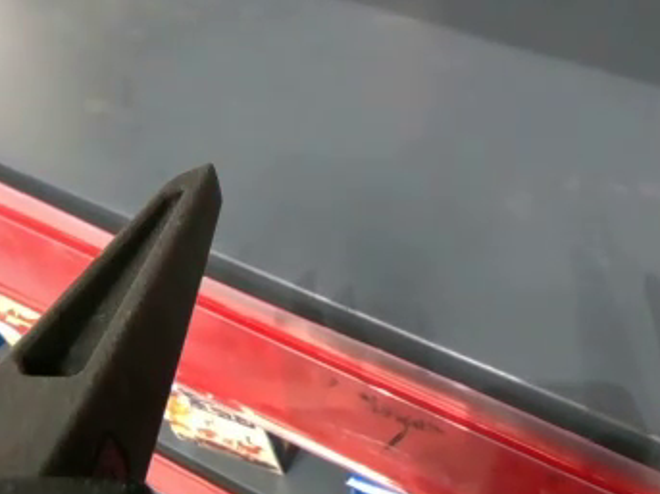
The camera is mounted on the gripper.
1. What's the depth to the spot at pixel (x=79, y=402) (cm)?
roughly 7.7 centimetres
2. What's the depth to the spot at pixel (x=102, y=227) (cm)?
roughly 20.7 centimetres
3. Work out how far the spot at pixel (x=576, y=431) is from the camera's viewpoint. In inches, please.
roughly 6.1 inches
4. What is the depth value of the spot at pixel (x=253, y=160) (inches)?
roughly 8.5 inches
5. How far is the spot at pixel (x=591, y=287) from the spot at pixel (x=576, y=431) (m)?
roughly 0.045 metres
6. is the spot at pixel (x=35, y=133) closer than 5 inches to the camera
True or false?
false
